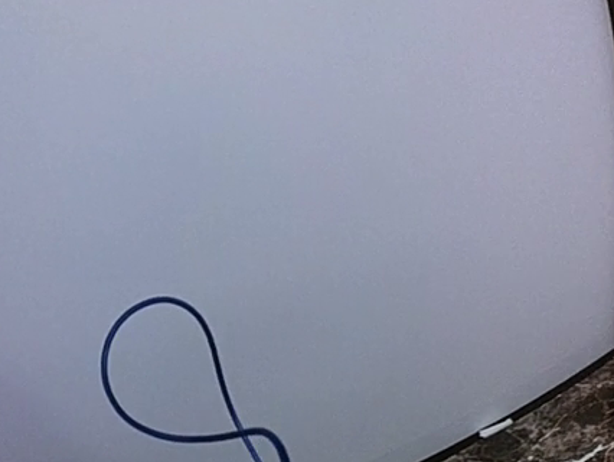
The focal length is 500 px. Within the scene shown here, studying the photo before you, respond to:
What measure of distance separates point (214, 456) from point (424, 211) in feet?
1.390

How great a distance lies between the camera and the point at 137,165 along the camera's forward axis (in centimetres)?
49.6

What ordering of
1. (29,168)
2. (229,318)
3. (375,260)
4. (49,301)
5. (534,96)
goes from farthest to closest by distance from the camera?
1. (534,96)
2. (375,260)
3. (229,318)
4. (49,301)
5. (29,168)

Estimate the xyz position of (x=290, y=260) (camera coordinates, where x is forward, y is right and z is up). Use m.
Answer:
(0.579, -0.019, -0.035)

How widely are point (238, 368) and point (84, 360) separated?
0.612ft

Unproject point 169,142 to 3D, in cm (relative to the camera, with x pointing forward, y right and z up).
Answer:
(50.3, -14.4, 9.4)

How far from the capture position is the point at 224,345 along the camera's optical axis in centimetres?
57.0

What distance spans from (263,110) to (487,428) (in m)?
0.630

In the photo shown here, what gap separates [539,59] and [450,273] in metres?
0.348

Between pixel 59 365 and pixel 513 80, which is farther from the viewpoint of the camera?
pixel 513 80

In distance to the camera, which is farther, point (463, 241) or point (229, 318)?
point (463, 241)

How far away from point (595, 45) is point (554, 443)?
64.8 centimetres

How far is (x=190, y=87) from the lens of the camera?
0.498 meters

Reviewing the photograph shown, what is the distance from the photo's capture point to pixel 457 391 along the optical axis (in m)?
0.720

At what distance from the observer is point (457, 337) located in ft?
2.285

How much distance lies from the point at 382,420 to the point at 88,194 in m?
0.503

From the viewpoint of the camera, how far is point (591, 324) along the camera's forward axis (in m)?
0.820

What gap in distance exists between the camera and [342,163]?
0.577 meters

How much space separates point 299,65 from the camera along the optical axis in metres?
0.535

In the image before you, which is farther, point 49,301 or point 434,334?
point 434,334

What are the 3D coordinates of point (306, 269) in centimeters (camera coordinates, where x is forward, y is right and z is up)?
(58.9, -0.1, -4.5)

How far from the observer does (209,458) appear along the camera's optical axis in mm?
594

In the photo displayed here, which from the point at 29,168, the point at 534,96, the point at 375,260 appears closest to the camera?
the point at 29,168
